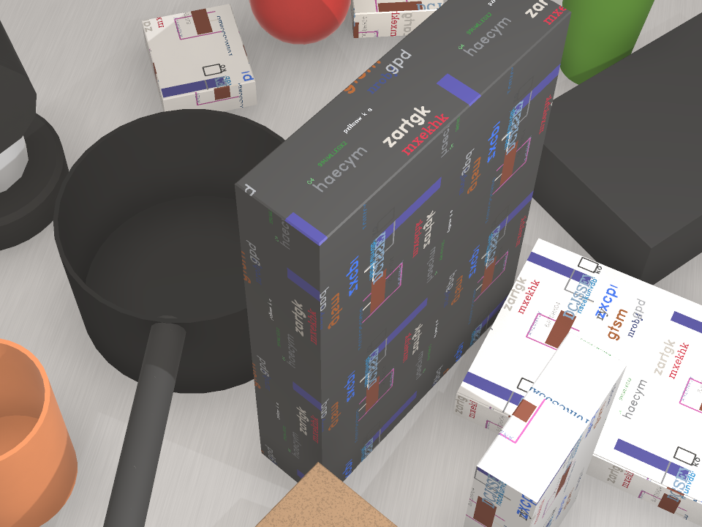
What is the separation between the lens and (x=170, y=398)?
76.5cm

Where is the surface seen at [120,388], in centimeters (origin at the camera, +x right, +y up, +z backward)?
(-15.4, -8.3, -87.6)

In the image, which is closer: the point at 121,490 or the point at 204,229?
the point at 121,490

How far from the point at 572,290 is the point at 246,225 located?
12.95 inches

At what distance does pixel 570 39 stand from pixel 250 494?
425mm

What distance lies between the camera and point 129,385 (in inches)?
34.53

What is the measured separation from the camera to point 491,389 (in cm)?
84.6

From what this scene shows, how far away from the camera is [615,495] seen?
83.7cm

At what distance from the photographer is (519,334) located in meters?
0.87

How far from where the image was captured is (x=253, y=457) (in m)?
0.85

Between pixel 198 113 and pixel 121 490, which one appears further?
pixel 198 113

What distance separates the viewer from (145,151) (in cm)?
90.7

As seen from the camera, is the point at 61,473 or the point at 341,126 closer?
the point at 341,126

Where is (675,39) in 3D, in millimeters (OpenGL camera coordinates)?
(241, 167, -973)

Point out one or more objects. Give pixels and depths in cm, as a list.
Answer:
- pot (158, 261): 92.8 cm

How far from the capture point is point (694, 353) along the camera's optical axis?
0.86 m

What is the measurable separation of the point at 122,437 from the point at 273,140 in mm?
220

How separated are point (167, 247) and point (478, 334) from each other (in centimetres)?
23.0
